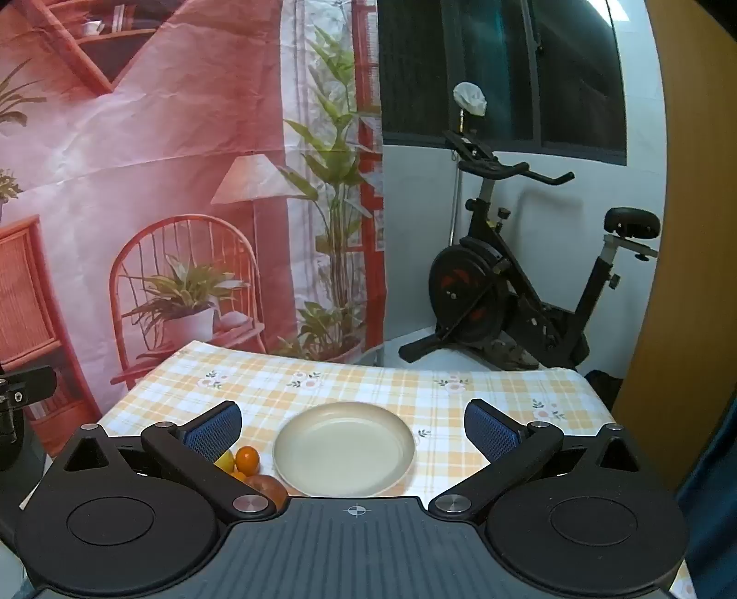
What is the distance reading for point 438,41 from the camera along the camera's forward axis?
144.7 centimetres

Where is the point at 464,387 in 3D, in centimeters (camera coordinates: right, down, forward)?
(20.6, 12.1, 60.8)

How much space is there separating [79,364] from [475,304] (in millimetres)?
1476

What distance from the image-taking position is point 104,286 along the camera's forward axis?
2.085 feet

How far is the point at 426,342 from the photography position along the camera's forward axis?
1696 millimetres

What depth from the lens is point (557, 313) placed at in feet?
3.522

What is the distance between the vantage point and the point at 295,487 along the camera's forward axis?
38.8 centimetres

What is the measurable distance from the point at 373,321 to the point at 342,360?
183 mm

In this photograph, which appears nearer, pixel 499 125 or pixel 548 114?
pixel 548 114

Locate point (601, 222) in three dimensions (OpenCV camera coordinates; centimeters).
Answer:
(100.8, -40.2, 108.2)

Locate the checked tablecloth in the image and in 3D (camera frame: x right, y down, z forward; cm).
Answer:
(368, 382), at (2.9, 11.4, 64.0)

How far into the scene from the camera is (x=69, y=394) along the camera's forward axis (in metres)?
0.614

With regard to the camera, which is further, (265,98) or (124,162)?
(265,98)

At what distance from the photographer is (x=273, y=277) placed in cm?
96.0

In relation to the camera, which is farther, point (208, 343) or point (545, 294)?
point (545, 294)

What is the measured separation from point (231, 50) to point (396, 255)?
1214mm

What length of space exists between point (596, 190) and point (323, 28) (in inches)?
46.33

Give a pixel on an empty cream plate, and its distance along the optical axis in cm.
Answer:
(344, 450), 47.1 cm

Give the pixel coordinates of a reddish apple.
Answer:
[269, 487]

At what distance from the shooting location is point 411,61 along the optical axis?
143.7 centimetres
